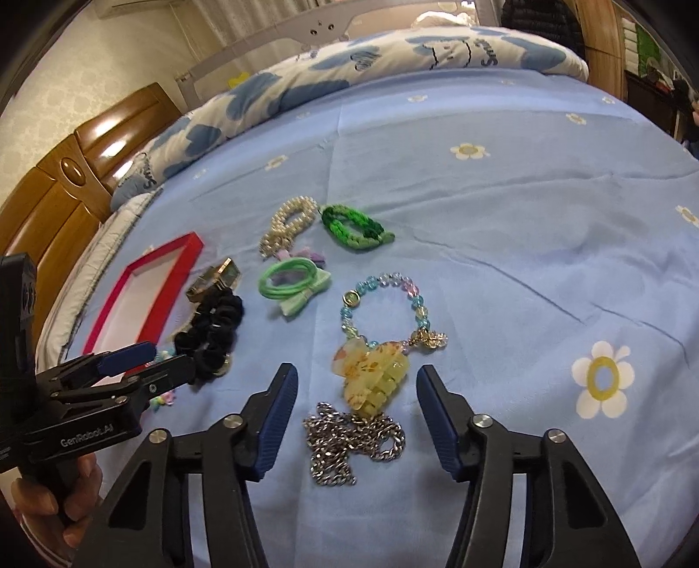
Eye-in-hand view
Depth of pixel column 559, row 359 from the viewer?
Approximately 12 centimetres.
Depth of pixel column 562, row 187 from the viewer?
Approximately 20 centimetres.
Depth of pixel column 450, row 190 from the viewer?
Approximately 24 centimetres.
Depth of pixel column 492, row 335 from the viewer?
Approximately 15 centimetres.
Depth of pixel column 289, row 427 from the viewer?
Approximately 15 centimetres.
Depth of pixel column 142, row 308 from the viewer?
Approximately 30 centimetres.
